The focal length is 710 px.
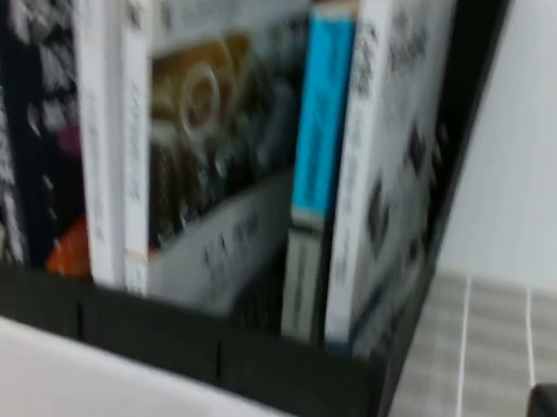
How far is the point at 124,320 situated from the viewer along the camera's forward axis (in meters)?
0.376

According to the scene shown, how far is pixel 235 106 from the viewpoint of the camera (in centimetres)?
42.6

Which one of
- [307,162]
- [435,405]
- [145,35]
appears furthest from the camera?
[435,405]

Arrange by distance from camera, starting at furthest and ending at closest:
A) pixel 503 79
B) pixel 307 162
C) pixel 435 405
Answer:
pixel 503 79
pixel 435 405
pixel 307 162

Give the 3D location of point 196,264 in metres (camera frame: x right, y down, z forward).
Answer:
(-0.049, 0.034, 0.428)

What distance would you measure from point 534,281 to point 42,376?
424mm

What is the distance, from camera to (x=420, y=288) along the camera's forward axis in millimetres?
470

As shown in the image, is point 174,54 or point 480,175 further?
point 480,175

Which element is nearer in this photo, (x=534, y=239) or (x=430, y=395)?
(x=430, y=395)

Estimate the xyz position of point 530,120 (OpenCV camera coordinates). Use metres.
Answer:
(0.197, -0.069, 0.558)

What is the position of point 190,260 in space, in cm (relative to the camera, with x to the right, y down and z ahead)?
(-5.2, 3.1, 42.1)

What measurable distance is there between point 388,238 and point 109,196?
190mm

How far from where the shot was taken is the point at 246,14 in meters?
0.411

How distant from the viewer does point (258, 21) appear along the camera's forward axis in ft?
1.404

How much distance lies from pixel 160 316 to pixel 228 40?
155mm

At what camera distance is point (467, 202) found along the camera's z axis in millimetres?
602

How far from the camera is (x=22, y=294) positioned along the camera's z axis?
0.397 meters

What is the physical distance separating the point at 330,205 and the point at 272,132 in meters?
0.107

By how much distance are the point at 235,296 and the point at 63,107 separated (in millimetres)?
174

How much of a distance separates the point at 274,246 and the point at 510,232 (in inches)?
8.34

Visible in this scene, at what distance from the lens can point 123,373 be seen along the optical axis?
1.260ft

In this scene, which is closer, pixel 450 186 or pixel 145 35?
pixel 145 35

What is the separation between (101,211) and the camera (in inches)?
14.30
